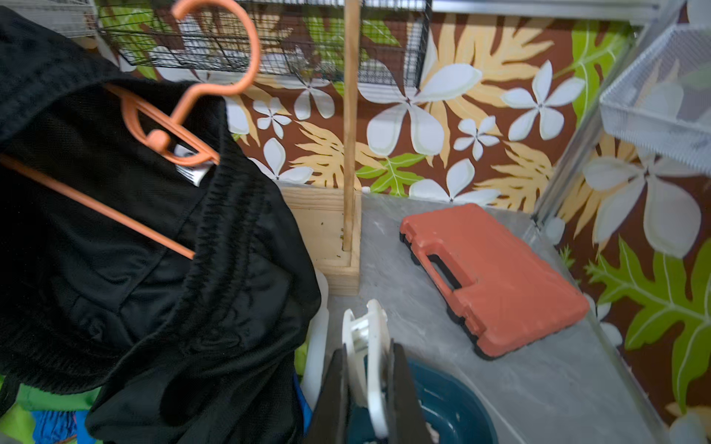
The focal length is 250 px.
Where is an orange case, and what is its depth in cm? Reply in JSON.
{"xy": [514, 301], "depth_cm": 36.4}
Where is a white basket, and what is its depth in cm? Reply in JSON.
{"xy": [65, 16], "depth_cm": 48.1}
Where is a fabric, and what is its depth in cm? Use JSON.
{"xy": [174, 330], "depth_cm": 17.6}
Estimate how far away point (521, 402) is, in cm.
31.9
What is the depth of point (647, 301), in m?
0.381
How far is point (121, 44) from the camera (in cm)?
59.9
